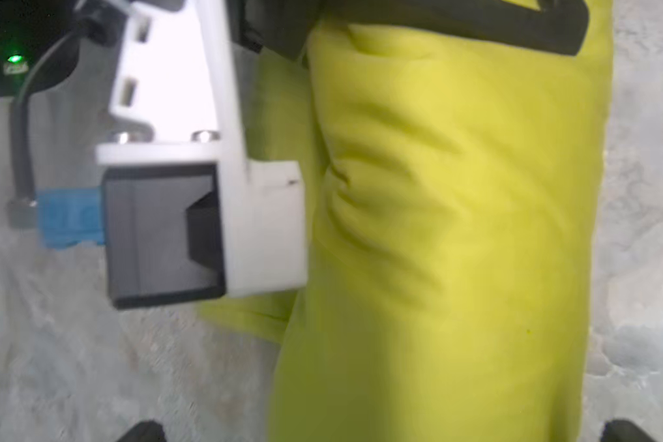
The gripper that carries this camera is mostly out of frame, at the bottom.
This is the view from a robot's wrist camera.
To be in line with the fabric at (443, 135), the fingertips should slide 0.6 inches right.
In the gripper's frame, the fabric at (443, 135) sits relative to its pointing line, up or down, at 2.0 inches up.
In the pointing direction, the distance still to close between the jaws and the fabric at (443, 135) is 1.5 inches.
